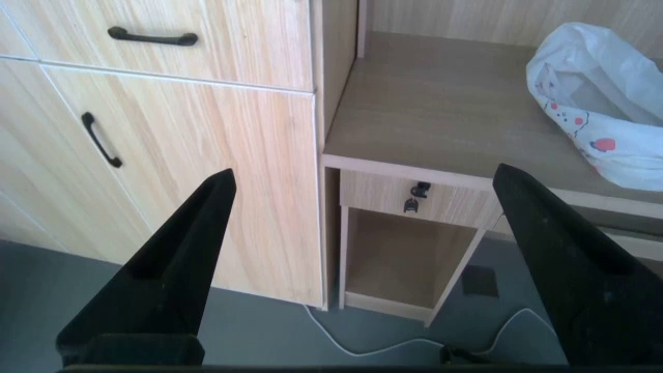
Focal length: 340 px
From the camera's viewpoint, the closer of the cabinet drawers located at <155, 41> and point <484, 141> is the cabinet drawers located at <155, 41>.
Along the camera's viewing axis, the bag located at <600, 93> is 61.5 centimetres out.
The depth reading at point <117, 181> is 70.7 centimetres.
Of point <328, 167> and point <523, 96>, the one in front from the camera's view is point <328, 167>.
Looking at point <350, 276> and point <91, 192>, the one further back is point <350, 276>.
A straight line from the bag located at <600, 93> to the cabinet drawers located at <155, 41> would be 73.9 centimetres long.
